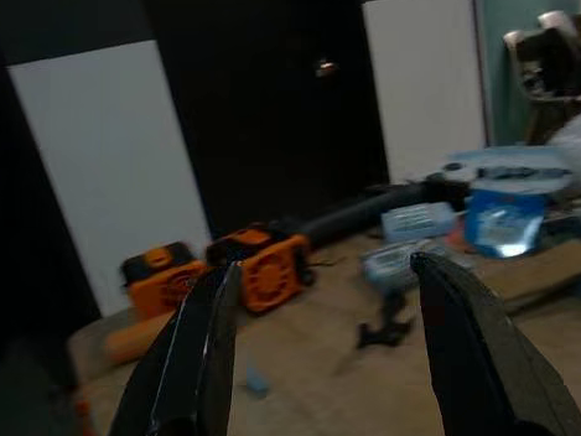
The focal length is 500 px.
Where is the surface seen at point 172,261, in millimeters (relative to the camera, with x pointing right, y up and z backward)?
(-139, -52, -600)

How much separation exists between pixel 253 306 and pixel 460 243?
0.864ft

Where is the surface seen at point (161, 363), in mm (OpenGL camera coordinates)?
(-20, -23, -79)

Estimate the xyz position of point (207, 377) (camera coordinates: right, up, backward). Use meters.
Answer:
(-0.012, -0.024, -0.077)

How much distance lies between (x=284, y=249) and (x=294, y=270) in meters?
0.031

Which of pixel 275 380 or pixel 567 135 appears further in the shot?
pixel 567 135

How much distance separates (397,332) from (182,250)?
0.944 ft

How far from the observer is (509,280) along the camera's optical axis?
47.9 centimetres

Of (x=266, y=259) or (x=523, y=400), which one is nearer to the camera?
(x=523, y=400)

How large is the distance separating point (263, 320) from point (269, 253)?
0.074 meters

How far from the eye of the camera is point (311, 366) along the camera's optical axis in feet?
1.502

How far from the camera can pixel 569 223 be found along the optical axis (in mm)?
560

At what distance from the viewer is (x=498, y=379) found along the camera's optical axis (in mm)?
74

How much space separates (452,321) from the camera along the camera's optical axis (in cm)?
9.1

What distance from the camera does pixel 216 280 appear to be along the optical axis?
99 mm

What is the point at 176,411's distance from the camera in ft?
0.230

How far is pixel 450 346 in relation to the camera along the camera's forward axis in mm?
93

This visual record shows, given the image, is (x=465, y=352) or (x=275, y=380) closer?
(x=465, y=352)

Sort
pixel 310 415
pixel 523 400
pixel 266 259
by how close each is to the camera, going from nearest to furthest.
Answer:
pixel 523 400
pixel 310 415
pixel 266 259

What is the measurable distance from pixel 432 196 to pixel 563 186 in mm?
183

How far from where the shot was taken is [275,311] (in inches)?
22.80

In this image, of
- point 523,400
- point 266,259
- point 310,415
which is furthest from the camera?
point 266,259

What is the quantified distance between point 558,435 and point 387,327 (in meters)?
0.438
